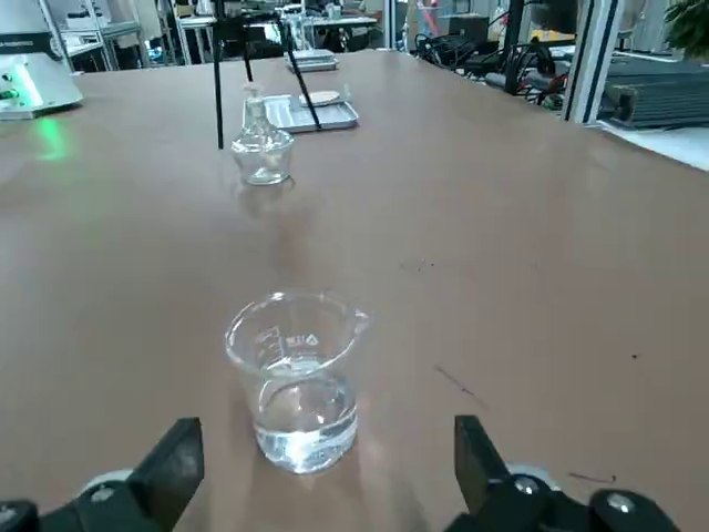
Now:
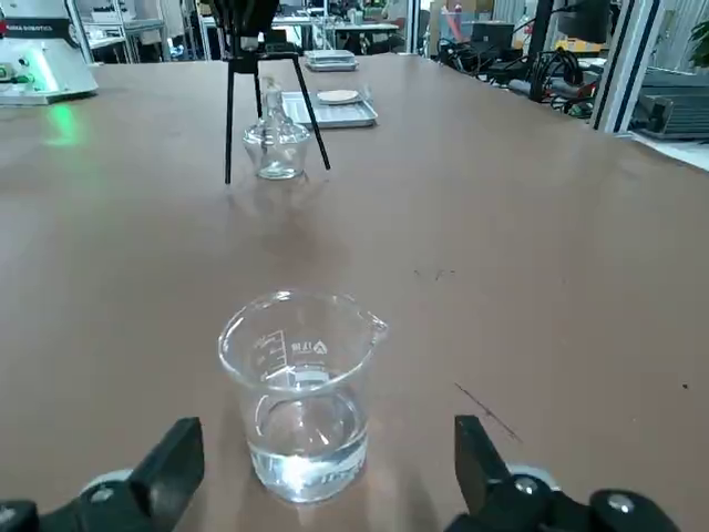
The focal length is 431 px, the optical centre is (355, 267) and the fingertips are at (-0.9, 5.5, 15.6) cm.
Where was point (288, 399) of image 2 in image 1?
[287, 384]
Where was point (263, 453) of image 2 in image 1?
[267, 433]
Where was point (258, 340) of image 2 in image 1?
[258, 336]
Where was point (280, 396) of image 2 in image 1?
[281, 381]
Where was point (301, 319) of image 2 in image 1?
[293, 316]
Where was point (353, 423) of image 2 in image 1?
[344, 403]
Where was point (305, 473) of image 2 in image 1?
[305, 449]
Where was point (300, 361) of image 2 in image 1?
[295, 353]
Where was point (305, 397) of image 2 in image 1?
[301, 381]
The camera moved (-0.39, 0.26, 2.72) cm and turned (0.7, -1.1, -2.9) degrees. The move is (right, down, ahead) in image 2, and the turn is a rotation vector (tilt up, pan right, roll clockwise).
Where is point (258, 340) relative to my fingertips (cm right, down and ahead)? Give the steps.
Match in image 1: (258, 336)
Lens distortion: small
Without the rotation = (258, 336) rotated by (-0.7, 1.1, 2.9) degrees = (263, 336)
Shift in x = 263 - 258 = 5 px, too small to triangulate
Depth: about 18.6 cm
Right of the camera = (x - centre x) * depth / focal length = (258 - 355) * 18.6 / 431 = -4.2 cm
Down from the camera = (y - centre y) * depth / focal length = (340 - 267) * 18.6 / 431 = 3.2 cm
From the fingertips = (right, down, depth) - fingertips = (-4.2, 3.2, 18.6) - (-0.9, 5.5, 15.6) = (-3.3, -2.3, 3.0) cm
Between the fingers? no
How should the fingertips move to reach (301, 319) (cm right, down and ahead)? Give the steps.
Match in image 1: (293, 316)
Lens distortion: small
Without the rotation = (293, 316) rotated by (-0.7, 1.1, 2.9) degrees = (299, 318)
Shift in x = 299 - 301 = -2 px, too small to triangulate
Depth: about 19.9 cm
Right of the camera = (x - centre x) * depth / focal length = (301 - 355) * 19.9 / 431 = -2.5 cm
Down from the camera = (y - centre y) * depth / focal length = (319 - 267) * 19.9 / 431 = 2.4 cm
From the fingertips = (right, down, depth) - fingertips = (-2.5, 2.4, 19.9) - (-0.9, 5.5, 15.6) = (-1.6, -3.1, 4.3) cm
Between the fingers? no
